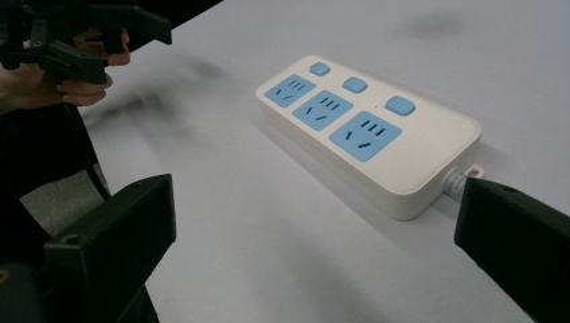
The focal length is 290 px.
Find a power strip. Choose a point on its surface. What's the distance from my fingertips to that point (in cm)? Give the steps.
Where the fingertips would meet: at (307, 178), depth: about 11.2 cm
Power strip: at (393, 141), depth: about 17.5 cm
Forward = object depth - fingertip depth = 17.5 - 11.2 = 6.3 cm
Right of the fingertips: about 5.6 cm
Down from the fingertips: about -1.8 cm
Distance = sqrt(forward^2 + right^2 + down^2) = sqrt(6.3^2 + 5.6^2 + (-1.8)^2) = 8.6 cm
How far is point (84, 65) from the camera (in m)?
0.228
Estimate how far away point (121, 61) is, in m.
0.327
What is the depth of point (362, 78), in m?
0.224
